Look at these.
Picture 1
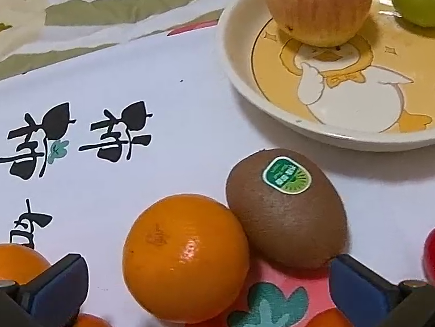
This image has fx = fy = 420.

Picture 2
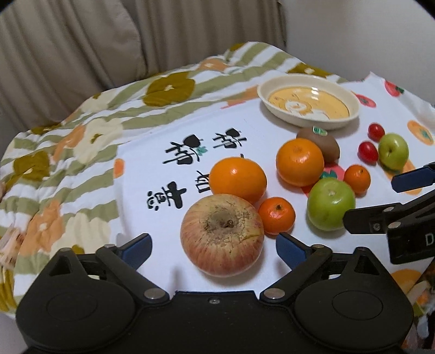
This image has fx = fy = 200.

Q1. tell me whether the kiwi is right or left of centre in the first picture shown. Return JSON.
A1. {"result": "right"}

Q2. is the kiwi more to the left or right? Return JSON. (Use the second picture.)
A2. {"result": "right"}

